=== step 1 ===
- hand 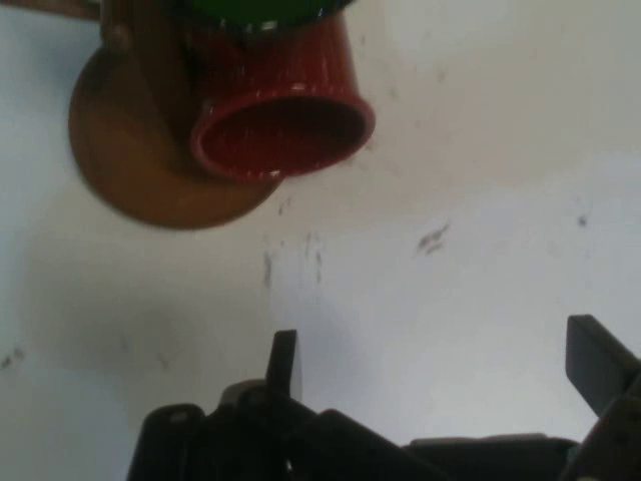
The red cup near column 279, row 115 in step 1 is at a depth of 14 inches.
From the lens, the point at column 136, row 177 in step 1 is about 15 inches away.
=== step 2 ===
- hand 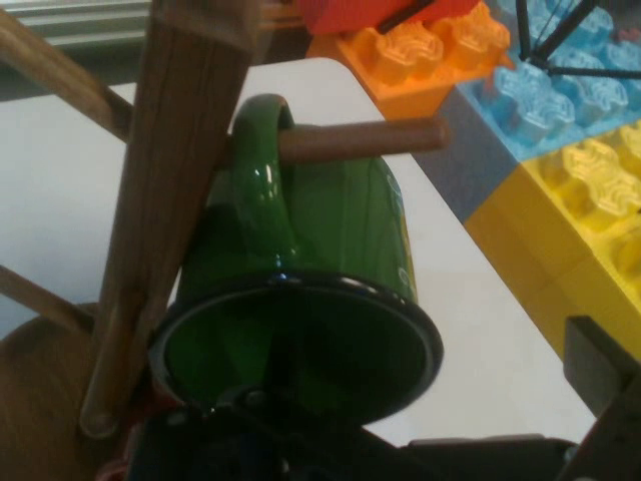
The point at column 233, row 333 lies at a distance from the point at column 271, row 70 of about 18 inches.
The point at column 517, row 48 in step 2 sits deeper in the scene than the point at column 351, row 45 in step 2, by 5 inches.
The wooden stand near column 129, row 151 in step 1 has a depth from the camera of 15 inches.
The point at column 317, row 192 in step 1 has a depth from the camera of 16 inches.
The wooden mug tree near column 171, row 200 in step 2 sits 6 inches from the camera.
